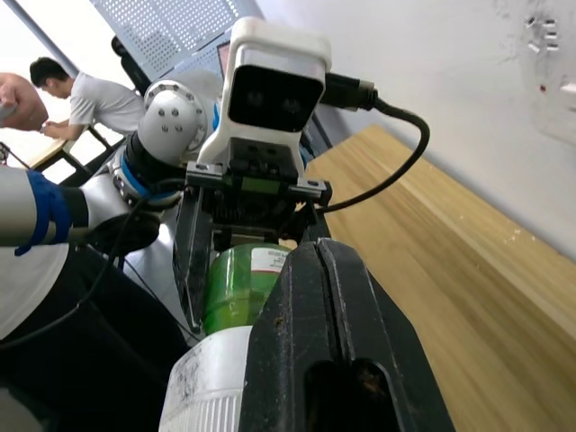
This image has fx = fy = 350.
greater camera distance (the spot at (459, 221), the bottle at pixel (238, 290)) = The spot at (459, 221)
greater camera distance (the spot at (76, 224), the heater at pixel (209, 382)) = The spot at (76, 224)
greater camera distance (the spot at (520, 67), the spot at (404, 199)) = The spot at (404, 199)
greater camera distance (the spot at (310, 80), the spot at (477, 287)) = The spot at (477, 287)
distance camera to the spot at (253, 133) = 18.7 centimeters
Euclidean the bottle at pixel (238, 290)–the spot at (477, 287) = 35.1 centimeters
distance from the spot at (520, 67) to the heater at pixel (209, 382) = 36.6 centimeters
